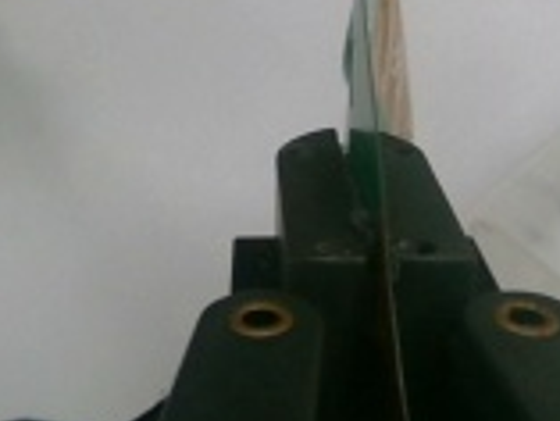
**From where the camera sits, does the spot at 65,123 lie nearer than the spot at 23,340?**
No

**Tell me the distance between the spot at 12,87 and the spot at 5,322. Answer in a sentence.**
Taking depth into account, the spot at 12,87 and the spot at 5,322 are 15.1 cm apart.

**Can you estimate how far the spot at 23,340 is from the spot at 112,55? Answer in a sentence.**
The real-world distance between the spot at 112,55 and the spot at 23,340 is approximately 17.7 cm.

**Work out whether the spot at 422,319 or the spot at 8,219 is the more distant one. Answer in a sentence.**
Depth comparison of the spot at 422,319 and the spot at 8,219: the farther is the spot at 8,219.

**In the actual world, the spot at 8,219 is how far from the spot at 422,319? Answer in a sentence.**
Going straight from the spot at 8,219 to the spot at 422,319 covers 33.9 cm.

**what depth is the spot at 112,55 at
Answer in a sentence.**
The spot at 112,55 appears at a camera distance of 44.4 cm.

